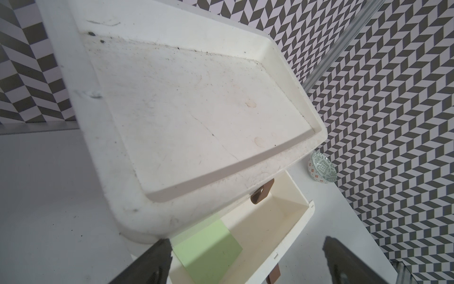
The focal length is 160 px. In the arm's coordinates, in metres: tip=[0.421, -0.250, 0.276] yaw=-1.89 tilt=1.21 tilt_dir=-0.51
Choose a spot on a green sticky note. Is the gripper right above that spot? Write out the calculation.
Green sticky note: pixel (207, 253)
Spot straight below the gripper: (185, 272)
Offset right in the picture ≈ 0.027 m
Offset up in the picture ≈ 0.021 m
Picture right, in the arm's axes = (cos(yaw), sin(yaw)) = (cos(-1.89), sin(-1.89)) = (-0.314, -0.949)
Picture up, in the arm's axes = (-sin(yaw), cos(yaw)) = (0.949, -0.314)
Move = offset right × picture right + offset up × picture up = 0.027 × (-0.314, -0.949) + 0.021 × (0.949, -0.314) = (0.011, -0.032) m
Target = tip + move = (0.421, -0.250) + (0.011, -0.032) = (0.432, -0.282) m
Distance to move = √(0.011² + (-0.032)²) = 0.034 m
Lined up (within 0.02 m)? 0.034 ≥ 0.02, so no
